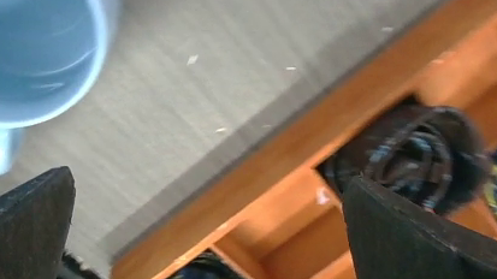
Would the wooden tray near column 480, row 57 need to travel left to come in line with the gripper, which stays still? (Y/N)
Y
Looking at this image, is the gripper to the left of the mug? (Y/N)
N
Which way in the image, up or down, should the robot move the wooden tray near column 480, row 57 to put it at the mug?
up
